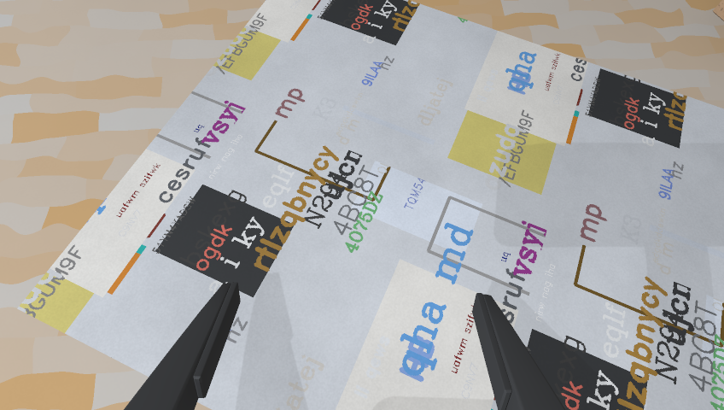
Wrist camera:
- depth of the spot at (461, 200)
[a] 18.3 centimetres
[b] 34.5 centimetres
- a
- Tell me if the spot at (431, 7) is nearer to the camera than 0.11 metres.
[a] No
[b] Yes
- a
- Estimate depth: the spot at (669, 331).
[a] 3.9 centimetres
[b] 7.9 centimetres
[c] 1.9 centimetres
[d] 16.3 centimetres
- d
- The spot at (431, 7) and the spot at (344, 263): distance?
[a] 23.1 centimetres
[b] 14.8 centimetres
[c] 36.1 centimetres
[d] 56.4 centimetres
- b
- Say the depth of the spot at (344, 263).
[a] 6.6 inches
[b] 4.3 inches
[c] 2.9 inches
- a
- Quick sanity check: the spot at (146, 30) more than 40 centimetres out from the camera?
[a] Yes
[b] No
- b
